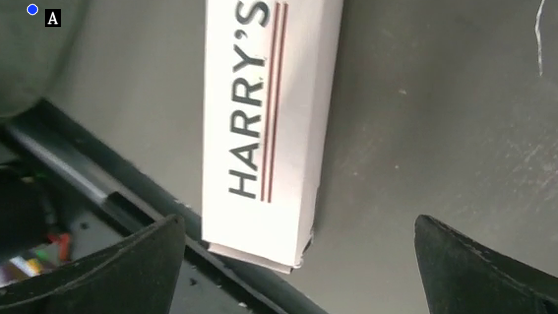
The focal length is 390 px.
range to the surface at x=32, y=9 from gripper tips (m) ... 0.22
